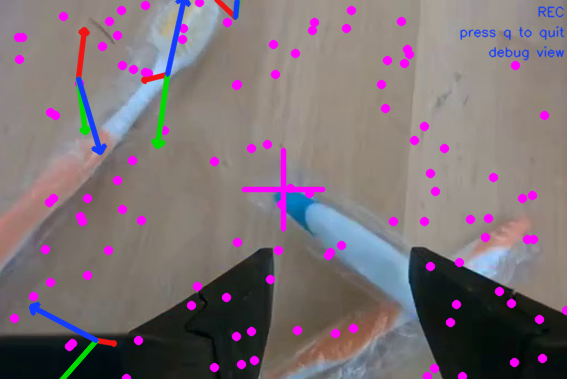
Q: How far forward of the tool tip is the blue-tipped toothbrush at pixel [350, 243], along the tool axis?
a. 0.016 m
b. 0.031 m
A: a
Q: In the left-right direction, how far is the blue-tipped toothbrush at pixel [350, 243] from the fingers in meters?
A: 0.005 m right
